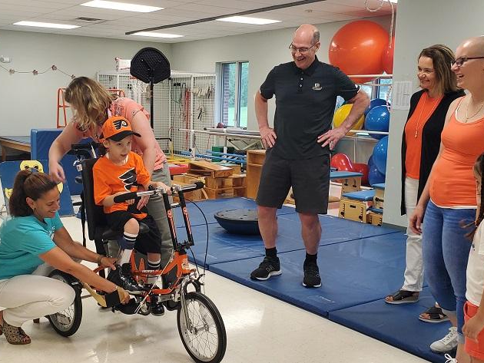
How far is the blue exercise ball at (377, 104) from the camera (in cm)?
903.9
